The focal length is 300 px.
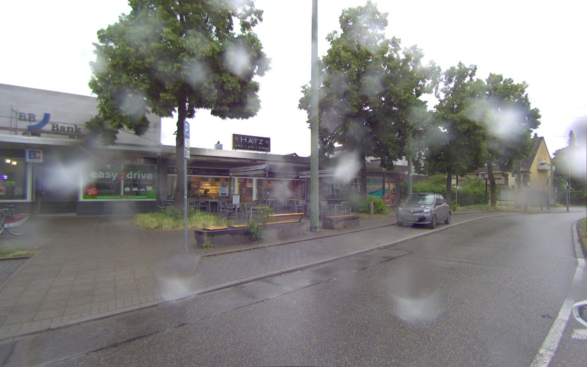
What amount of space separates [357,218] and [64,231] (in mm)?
12055

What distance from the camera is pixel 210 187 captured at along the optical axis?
25.8m

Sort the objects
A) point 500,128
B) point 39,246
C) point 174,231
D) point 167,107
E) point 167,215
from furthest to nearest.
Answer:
1. point 500,128
2. point 167,215
3. point 167,107
4. point 174,231
5. point 39,246

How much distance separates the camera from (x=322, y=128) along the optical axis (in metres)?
18.6

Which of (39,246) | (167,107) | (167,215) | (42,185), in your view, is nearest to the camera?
(39,246)

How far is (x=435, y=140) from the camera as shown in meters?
24.6

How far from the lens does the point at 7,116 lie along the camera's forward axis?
1461cm

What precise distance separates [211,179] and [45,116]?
12817 mm

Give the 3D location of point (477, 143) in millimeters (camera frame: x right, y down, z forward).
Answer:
(13898, -3080, 23043)

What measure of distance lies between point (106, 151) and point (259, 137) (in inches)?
363

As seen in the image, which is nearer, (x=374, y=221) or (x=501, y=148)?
(x=374, y=221)

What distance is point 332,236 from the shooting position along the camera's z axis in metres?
10.3

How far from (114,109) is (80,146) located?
644cm

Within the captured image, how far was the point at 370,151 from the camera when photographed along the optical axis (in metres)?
19.4

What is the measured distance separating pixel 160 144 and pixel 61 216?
230 inches

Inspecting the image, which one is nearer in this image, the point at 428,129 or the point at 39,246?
the point at 39,246

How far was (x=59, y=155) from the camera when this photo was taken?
1595 cm

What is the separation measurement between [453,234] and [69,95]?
19.5 metres

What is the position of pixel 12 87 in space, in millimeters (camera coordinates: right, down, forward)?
(-13927, -4659, 14772)

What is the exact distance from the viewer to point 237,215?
16936 mm

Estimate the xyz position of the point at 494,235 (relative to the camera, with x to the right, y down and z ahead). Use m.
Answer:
(7.02, 1.68, 10.63)

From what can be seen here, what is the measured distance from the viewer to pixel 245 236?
352 inches

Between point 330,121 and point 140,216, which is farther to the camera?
point 330,121
